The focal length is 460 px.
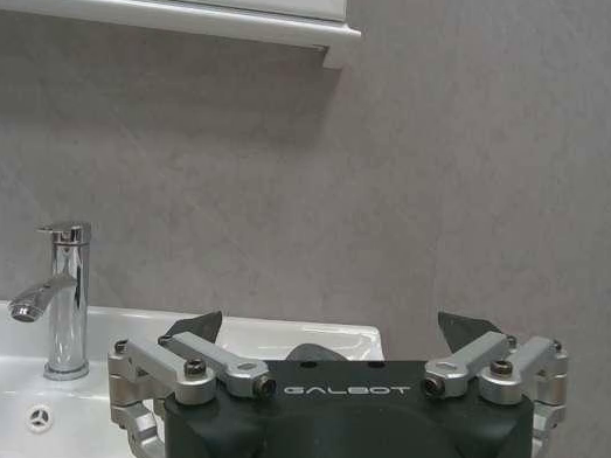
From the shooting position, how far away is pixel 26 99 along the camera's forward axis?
61.0 centimetres

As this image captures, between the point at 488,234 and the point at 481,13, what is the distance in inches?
12.85

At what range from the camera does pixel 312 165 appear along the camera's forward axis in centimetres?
65.0

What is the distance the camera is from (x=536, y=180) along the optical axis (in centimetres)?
68.0

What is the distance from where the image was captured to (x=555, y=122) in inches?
26.60

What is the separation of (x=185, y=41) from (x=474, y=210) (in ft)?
1.581

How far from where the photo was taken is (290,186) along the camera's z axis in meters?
0.650

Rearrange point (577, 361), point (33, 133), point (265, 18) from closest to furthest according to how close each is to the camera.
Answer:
point (265, 18) → point (33, 133) → point (577, 361)

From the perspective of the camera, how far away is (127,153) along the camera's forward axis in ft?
2.057

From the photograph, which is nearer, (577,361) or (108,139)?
(108,139)

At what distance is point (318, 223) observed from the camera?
25.87 inches

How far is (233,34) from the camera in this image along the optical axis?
0.540m

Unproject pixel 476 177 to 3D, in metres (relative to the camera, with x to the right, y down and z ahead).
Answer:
(0.253, -0.077, 0.672)

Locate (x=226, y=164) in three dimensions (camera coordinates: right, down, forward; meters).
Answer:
(-0.112, -0.091, 0.639)

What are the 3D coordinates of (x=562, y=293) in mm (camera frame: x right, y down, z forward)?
(395, 100, 695)

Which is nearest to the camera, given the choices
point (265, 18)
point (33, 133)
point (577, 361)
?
point (265, 18)

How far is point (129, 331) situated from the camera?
2.042 feet

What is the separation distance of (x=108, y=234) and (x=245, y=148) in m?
0.225

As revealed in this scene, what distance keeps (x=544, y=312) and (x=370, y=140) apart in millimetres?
376

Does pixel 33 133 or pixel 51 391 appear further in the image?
pixel 33 133

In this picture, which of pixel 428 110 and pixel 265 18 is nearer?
pixel 265 18

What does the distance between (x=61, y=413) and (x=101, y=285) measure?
17.5 centimetres

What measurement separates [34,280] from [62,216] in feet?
0.320
